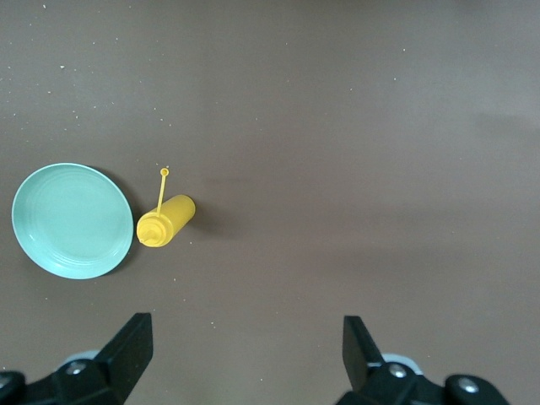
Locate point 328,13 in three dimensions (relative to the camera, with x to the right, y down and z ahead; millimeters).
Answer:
(88, -298, 506)

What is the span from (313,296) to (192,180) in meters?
0.298

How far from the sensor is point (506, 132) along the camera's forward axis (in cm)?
54.4

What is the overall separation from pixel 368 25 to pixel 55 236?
628mm

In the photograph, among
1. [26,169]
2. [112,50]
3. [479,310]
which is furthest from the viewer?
[479,310]

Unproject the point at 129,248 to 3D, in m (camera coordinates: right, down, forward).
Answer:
(-0.241, 0.075, 0.550)

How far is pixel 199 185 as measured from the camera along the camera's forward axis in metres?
0.553

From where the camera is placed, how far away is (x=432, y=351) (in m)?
0.621

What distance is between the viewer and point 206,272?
1.914 ft

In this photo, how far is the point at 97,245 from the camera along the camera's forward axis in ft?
1.854

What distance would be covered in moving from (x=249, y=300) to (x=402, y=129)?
1.313ft

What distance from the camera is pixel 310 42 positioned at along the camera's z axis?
1.685ft

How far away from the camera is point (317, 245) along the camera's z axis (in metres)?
0.576

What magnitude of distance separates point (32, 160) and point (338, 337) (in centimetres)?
62.2

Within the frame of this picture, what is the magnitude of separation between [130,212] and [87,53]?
260 mm

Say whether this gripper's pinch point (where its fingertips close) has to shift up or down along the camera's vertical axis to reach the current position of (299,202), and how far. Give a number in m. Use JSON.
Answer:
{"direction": "up", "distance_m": 0.061}

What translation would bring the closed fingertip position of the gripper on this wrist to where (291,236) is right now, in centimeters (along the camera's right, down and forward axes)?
(4.4, -0.3, 40.8)

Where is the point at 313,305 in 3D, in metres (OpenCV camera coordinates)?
(0.076, 0.187, 0.599)

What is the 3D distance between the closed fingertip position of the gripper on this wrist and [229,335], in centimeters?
48.7

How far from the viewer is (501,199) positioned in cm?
56.6

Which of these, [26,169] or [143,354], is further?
[26,169]

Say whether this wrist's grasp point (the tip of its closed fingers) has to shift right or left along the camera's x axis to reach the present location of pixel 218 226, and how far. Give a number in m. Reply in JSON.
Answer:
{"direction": "left", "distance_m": 0.082}

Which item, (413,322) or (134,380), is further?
(413,322)

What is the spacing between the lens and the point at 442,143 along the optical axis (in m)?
0.546

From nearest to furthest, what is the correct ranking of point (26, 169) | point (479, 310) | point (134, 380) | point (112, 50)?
point (134, 380)
point (112, 50)
point (26, 169)
point (479, 310)

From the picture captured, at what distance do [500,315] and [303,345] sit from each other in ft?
1.233
